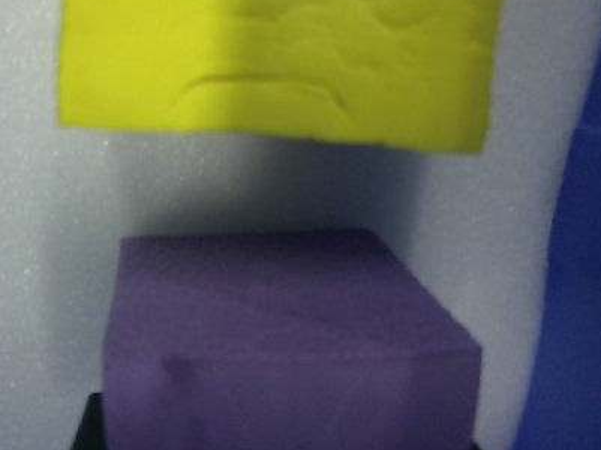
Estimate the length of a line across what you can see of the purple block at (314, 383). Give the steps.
Real size ~ 5.9 cm
Opposite edges: (102, 383), (478, 383)
Size in pixels = 478 - 102 = 376 px
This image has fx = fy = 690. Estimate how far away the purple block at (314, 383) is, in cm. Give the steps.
Distance = focal length * real size / size in pixels = 690 * 5.9 / 376 = 10.8 cm
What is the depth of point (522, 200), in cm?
16.2
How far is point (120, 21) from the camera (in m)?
0.09
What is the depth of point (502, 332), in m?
0.17
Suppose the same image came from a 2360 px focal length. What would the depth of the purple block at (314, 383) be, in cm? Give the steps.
Distance = focal length * real size / size in pixels = 2360 * 5.9 / 376 = 37.0 cm
